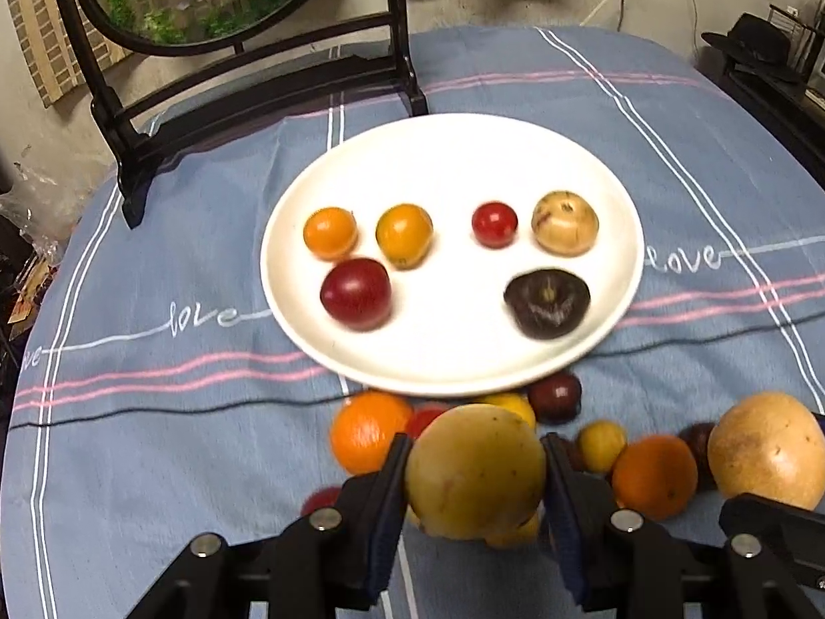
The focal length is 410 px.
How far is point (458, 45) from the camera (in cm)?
45.9
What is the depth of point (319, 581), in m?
0.059
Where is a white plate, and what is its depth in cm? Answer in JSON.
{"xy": [447, 148], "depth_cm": 32.0}
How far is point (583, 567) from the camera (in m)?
0.069
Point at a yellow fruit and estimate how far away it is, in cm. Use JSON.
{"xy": [474, 472], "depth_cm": 9.3}
